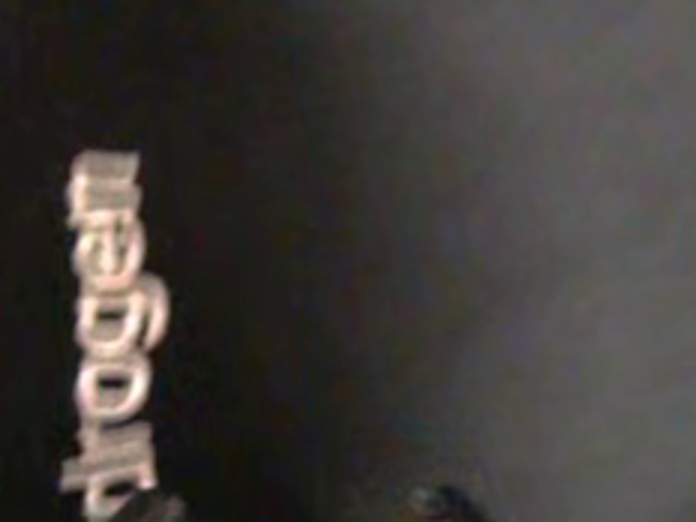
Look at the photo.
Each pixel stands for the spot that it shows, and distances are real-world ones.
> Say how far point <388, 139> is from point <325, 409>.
39 millimeters
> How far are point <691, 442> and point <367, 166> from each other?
65 millimeters
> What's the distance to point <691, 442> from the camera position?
152 millimeters
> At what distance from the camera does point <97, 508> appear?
123 millimeters
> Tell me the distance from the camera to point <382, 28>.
141 millimeters
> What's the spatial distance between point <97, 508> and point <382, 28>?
77 millimeters
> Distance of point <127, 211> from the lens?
127 millimeters
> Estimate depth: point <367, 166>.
139 millimeters
